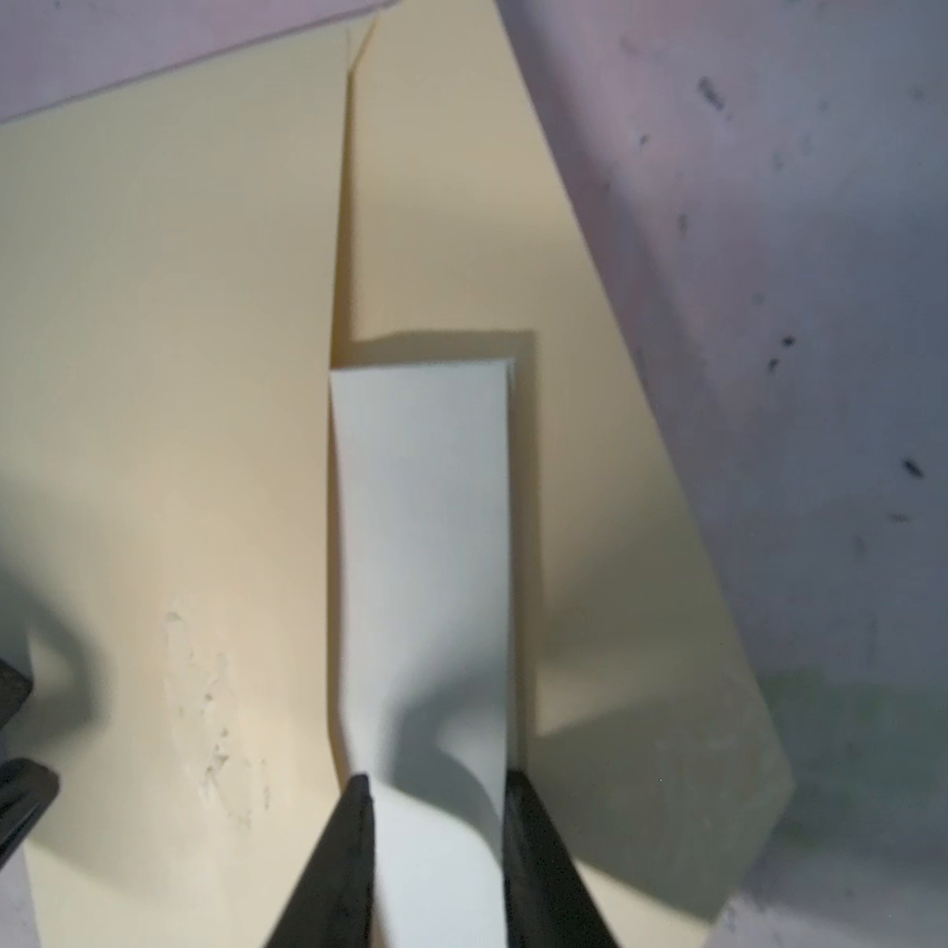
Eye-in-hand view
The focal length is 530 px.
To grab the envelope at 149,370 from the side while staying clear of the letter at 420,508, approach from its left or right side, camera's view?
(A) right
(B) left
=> (B)
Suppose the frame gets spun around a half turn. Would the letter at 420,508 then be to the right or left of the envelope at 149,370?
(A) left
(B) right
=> (A)
